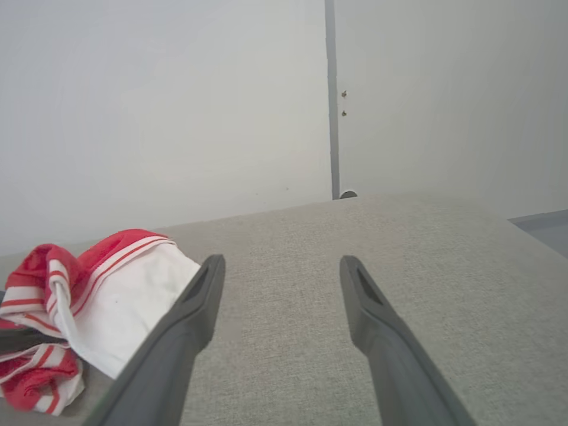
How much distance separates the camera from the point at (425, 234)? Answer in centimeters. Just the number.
33.2
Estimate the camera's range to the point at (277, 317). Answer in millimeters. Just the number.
236
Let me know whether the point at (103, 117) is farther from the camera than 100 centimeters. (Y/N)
N.
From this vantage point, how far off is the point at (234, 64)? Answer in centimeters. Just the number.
52.7
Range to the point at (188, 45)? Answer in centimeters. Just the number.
50.6
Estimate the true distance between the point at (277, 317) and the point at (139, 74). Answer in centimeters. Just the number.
49.3
